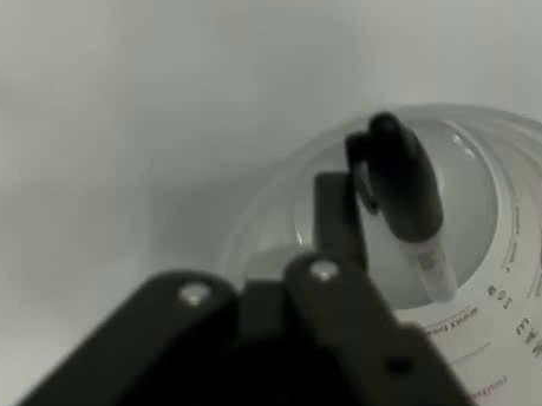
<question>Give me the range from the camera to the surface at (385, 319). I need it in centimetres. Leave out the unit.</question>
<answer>11.0</answer>
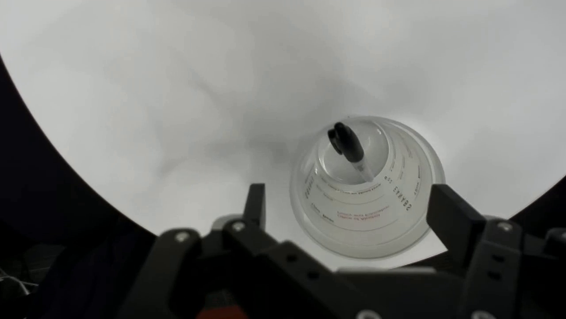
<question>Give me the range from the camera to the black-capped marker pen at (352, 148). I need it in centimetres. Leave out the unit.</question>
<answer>20.0</answer>
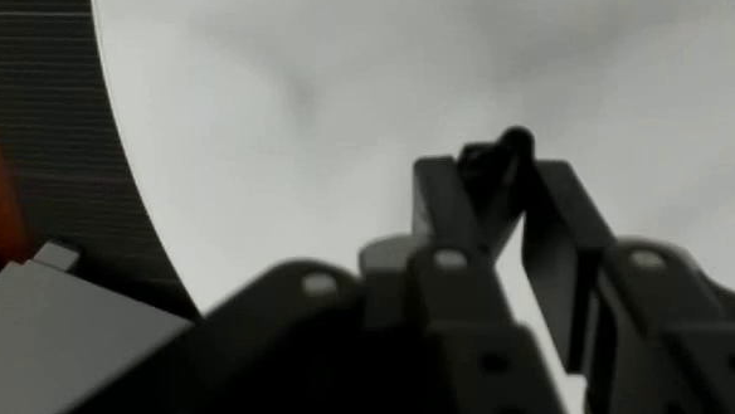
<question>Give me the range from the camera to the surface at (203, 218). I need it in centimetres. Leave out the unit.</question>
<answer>35.9</answer>
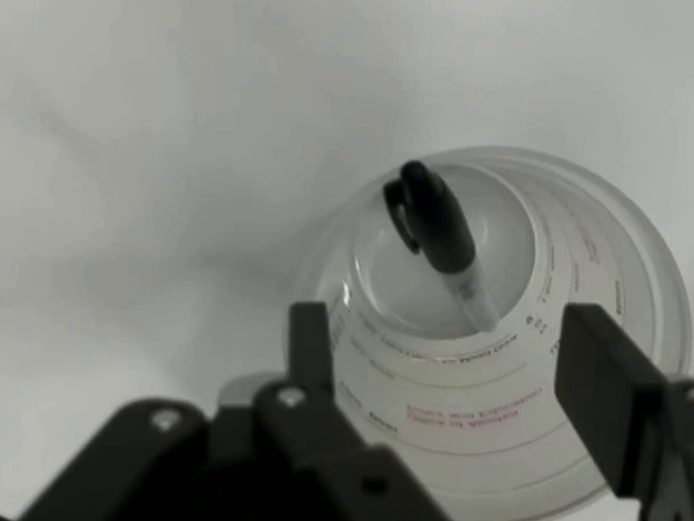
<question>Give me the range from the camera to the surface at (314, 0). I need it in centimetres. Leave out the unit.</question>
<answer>28.0</answer>
